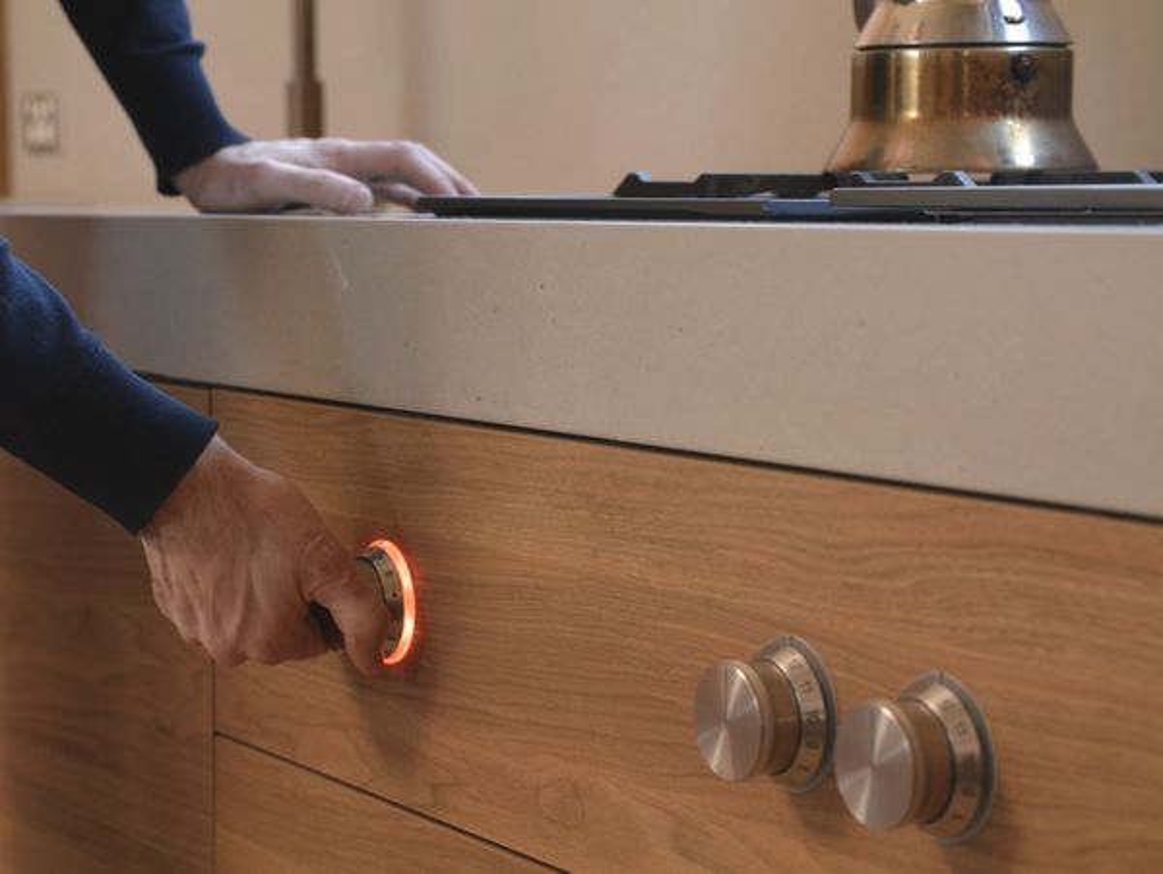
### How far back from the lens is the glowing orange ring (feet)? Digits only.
5

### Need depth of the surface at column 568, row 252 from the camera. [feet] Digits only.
4

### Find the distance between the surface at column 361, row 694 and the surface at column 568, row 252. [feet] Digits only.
1

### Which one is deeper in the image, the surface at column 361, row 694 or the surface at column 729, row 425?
surface at column 361, row 694

